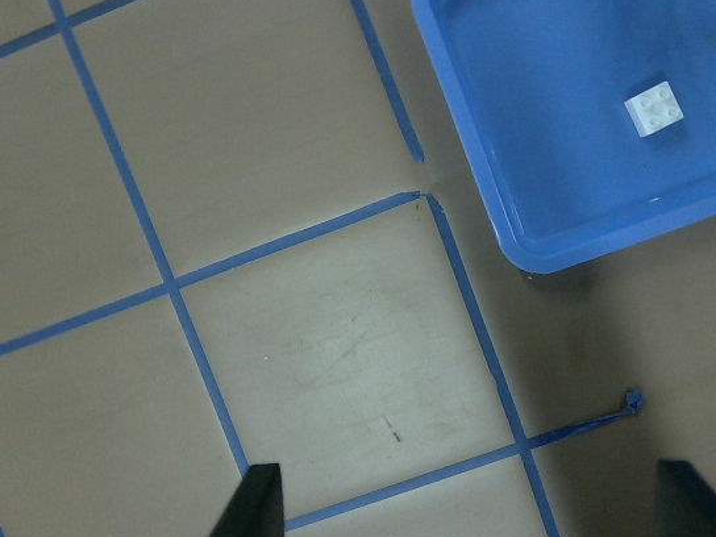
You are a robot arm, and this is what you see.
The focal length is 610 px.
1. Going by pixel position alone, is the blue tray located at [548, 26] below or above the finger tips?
above
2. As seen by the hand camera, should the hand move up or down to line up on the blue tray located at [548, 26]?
up
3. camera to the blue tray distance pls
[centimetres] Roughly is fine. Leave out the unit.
50
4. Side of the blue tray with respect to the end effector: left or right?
right
